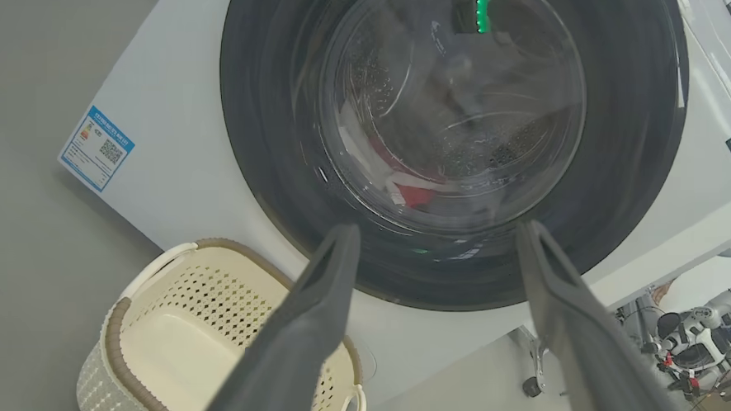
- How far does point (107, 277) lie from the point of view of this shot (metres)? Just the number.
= 0.58
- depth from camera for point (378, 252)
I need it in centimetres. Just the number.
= 48
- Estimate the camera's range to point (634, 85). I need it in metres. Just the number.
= 0.34
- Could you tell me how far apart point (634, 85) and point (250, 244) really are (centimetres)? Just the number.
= 49
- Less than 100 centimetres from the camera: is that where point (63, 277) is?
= yes
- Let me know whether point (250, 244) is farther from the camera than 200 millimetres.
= yes
